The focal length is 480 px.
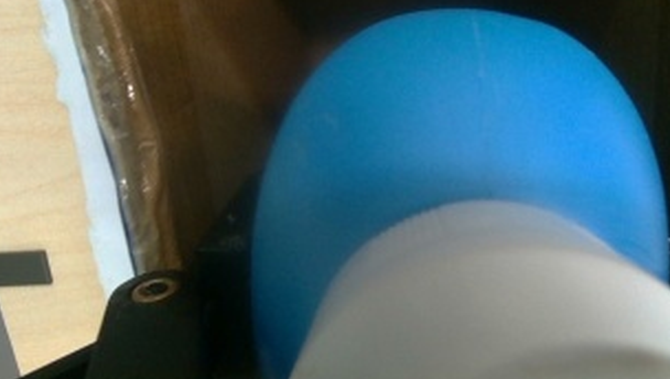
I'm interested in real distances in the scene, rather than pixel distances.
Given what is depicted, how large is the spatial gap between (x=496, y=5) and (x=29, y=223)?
27.9cm

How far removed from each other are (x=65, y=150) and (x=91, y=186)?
0.03 metres

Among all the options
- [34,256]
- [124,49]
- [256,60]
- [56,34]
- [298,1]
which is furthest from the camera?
[34,256]

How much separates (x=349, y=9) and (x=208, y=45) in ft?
0.42

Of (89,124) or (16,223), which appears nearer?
(89,124)

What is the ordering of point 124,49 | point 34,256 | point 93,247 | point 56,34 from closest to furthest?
1. point 124,49
2. point 56,34
3. point 93,247
4. point 34,256

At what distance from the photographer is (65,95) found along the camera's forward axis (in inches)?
10.06

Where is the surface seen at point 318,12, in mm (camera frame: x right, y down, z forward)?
(-7, -81, 216)

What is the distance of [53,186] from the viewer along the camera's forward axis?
27.9cm

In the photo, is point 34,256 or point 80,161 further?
point 34,256

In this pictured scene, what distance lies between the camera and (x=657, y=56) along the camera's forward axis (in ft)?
0.27

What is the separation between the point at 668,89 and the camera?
7.8 centimetres

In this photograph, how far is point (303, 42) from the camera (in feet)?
0.67

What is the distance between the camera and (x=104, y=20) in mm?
68

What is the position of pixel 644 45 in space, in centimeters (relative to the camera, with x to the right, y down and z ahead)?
(6.3, -2.9, 9.1)

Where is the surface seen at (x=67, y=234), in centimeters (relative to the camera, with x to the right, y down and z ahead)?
(-15.1, 2.5, 28.7)

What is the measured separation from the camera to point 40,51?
25.8cm

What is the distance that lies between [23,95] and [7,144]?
0.098ft

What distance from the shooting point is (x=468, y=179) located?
74 millimetres

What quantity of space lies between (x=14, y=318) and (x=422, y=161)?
323 mm

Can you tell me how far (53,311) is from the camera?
304 mm

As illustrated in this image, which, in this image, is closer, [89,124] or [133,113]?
[133,113]

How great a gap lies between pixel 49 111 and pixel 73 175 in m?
0.04
